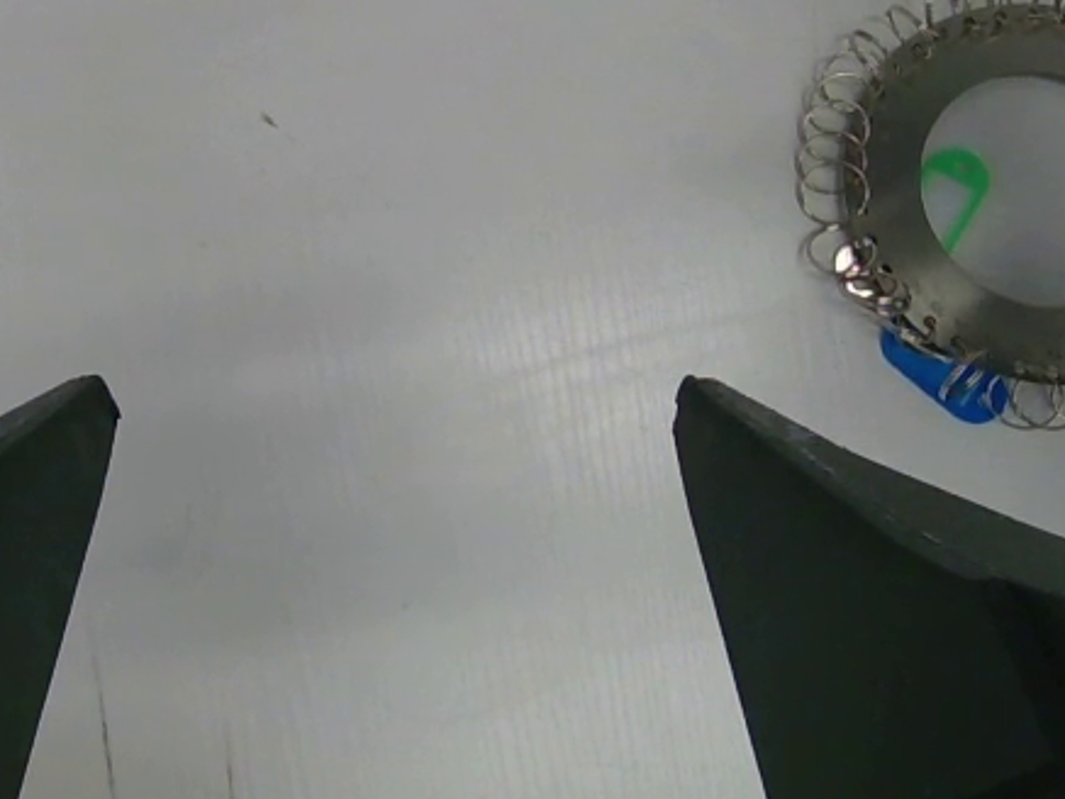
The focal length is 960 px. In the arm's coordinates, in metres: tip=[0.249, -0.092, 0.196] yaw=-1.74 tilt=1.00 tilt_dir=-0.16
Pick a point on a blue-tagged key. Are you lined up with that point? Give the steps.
Blue-tagged key: at (976, 393)
Where the gripper would land, going straight down: (408, 395)
Offset right in the picture ≈ 0.198 m
Offset up in the picture ≈ -0.001 m
Picture right, in the arm's axes = (cos(yaw), sin(yaw)) = (cos(-1.74), sin(-1.74)) = (-0.168, -0.986)
Picture up, in the arm's axes = (-sin(yaw), cos(yaw)) = (0.986, -0.168)
Move = offset right × picture right + offset up × picture up = 0.198 × (-0.168, -0.986) + (-0.001) × (0.986, -0.168) = (-0.034, -0.195) m
New position = tip + move = (0.249, -0.092) + (-0.034, -0.195) = (0.215, -0.287) m
Length of the move = √((-0.034)² + (-0.195)²) = 0.198 m
Lined up (within 0.02 m)? 0.198 ≥ 0.02, so no
